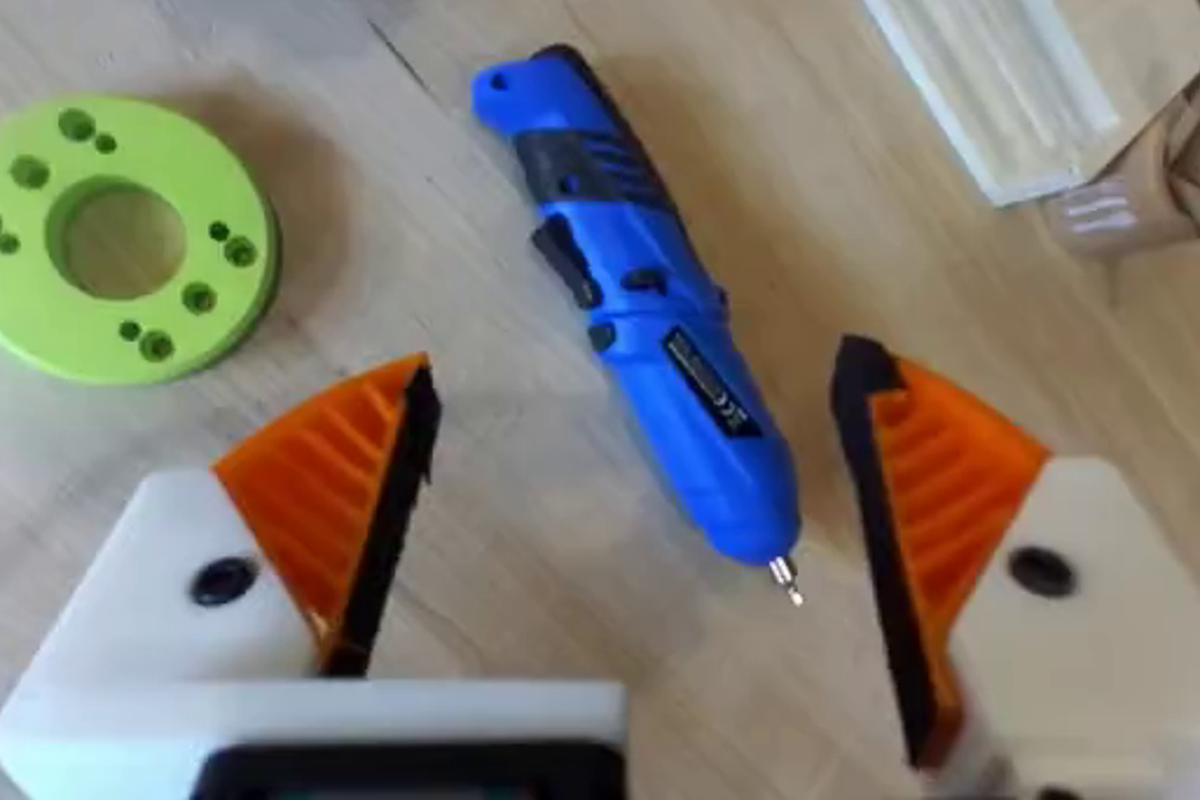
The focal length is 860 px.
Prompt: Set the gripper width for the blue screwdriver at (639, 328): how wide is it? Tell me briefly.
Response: About 5.1 cm across.

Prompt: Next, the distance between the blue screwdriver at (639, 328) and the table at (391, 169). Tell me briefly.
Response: 10.7 cm

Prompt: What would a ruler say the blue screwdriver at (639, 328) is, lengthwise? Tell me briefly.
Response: Roughly 20.3 cm at its longest.

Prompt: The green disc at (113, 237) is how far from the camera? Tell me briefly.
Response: Close to 27.2 cm.

